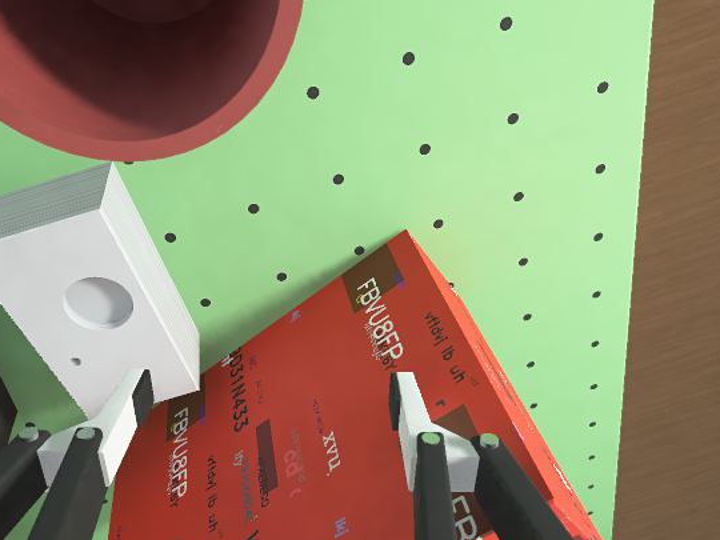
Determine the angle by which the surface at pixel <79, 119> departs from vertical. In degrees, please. 0 degrees
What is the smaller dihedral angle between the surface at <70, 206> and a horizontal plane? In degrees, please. 90 degrees
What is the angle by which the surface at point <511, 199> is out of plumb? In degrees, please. 90 degrees
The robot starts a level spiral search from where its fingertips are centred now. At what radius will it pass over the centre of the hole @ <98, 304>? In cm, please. 6 cm
